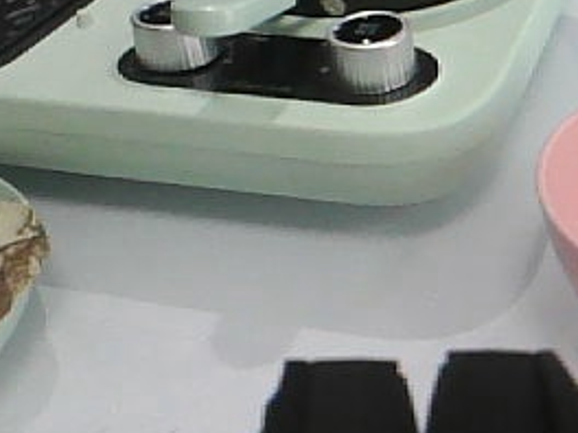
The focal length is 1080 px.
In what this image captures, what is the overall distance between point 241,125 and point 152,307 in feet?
0.248

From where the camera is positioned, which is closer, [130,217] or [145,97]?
[145,97]

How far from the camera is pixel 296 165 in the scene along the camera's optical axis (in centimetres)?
39.8

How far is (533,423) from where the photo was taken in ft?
0.335

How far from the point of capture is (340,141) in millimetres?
384

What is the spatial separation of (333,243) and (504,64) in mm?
97

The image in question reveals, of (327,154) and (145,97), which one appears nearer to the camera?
(327,154)

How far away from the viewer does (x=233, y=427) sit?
0.354 m

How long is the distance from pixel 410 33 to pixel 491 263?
3.60 inches

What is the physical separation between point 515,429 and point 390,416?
0.012m

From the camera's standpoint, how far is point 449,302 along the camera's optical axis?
1.270 feet

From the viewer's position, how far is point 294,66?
422mm

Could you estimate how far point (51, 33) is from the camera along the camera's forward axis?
479 mm

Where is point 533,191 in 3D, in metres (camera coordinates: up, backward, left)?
(0.010, -0.434, -0.100)

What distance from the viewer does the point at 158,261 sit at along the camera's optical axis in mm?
432

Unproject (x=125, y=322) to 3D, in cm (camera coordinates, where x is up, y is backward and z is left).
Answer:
(-3.8, -40.5, 5.9)

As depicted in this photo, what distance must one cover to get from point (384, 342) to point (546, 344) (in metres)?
0.056

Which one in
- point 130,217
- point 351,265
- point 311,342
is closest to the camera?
point 311,342

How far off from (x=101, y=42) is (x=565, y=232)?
0.776 feet

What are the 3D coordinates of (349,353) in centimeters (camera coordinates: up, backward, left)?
(-4.7, -37.4, -2.1)

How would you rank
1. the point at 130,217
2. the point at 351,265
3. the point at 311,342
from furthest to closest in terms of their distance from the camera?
the point at 130,217
the point at 351,265
the point at 311,342

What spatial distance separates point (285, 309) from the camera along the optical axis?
39.7 cm
